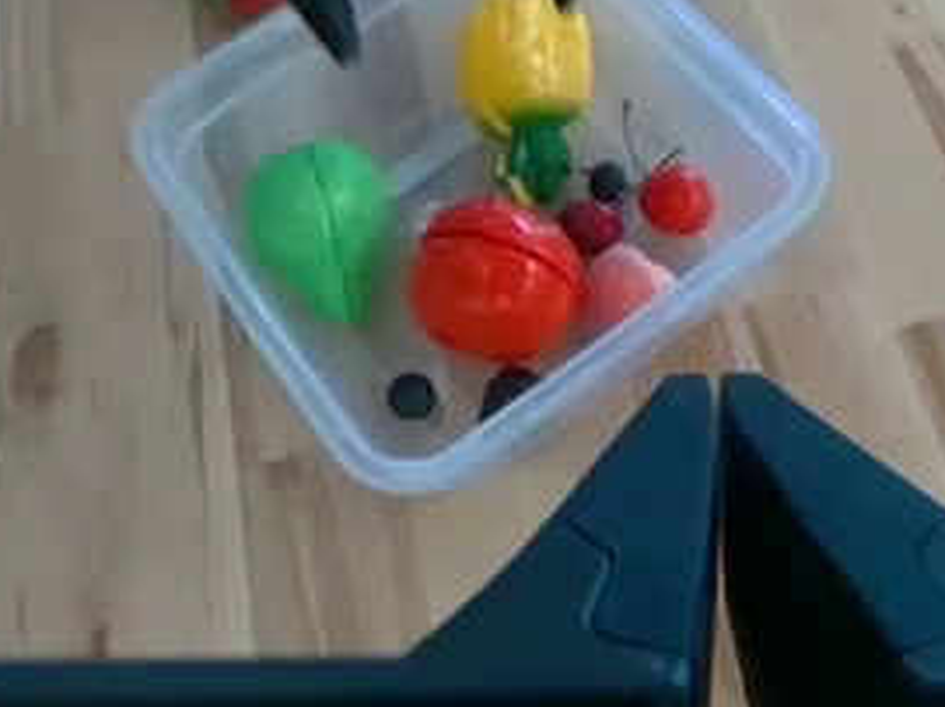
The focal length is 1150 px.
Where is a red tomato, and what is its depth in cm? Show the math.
Pixel: (498, 278)
Endpoints: (420, 245), (567, 318)
Size in the image = √((567 − 420)² + (318 − 245)²) = 164 px
Real size ≈ 5.1 cm
Depth = focal length × real size / size in the image = 1150 × 5.1 / 164 = 35.8 cm
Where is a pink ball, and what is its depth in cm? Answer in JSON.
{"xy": [631, 278], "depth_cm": 37.6}
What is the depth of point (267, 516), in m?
0.364
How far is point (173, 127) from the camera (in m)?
0.423
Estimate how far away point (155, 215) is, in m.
0.419
